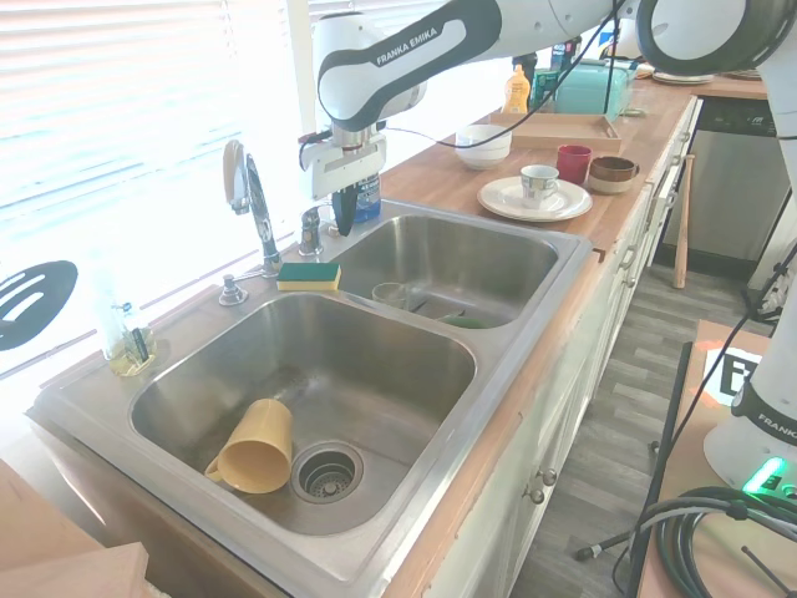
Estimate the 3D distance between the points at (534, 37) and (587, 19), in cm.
5.5
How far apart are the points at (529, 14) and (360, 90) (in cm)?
21.0
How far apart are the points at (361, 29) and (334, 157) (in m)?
0.19
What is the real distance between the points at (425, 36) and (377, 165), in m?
0.34
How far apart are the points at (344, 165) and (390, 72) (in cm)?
23.6
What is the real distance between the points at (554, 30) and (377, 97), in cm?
21.4
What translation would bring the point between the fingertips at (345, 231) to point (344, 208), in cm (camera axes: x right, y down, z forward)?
0.3, -3.3, -4.4
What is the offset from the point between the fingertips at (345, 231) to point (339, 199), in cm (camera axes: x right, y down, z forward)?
-0.5, -4.6, -5.5
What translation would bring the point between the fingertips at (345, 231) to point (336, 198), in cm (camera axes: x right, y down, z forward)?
-0.9, -4.9, -5.3
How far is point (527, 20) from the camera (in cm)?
53.2
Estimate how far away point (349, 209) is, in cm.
87.4
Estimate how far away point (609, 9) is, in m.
0.52
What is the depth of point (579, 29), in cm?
54.3
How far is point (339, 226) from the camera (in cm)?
89.1
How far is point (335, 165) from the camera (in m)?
0.79
